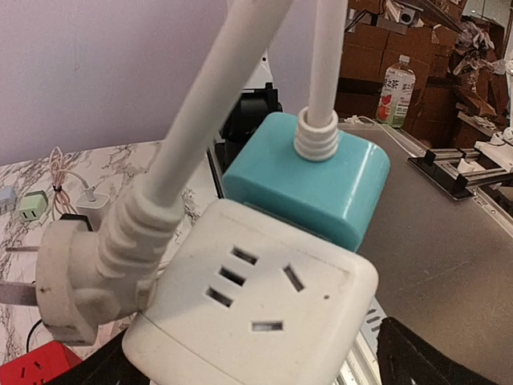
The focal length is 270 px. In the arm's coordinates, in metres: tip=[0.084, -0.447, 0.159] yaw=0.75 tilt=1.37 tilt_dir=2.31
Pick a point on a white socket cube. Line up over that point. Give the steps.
White socket cube: at (256, 313)
Going straight down, the gripper lands at: (264, 339)
Offset right in the image ≈ -0.005 m
Offset up in the image ≈ -0.011 m, after correcting for the viewing angle (in raw pixels, the point is above the landing spot)
Image right, in the arm's axes = (cos(yaw), sin(yaw)) = (cos(0.75), sin(0.75)) = (0.732, 0.682)
Image up, in the arm's axes = (-sin(yaw), cos(yaw)) = (-0.682, 0.732)
Move = offset right × image right + offset up × image up = -0.005 × (0.732, 0.682) + (-0.011) × (-0.682, 0.732) = (0.004, -0.011) m
New position = tip + move = (0.084, -0.447) + (0.004, -0.011) = (0.088, -0.458) m
Distance to move = √(0.004² + (-0.011)²) = 0.012 m
Lined up already (within 0.02 m)? 0.012 < 0.02, so yes
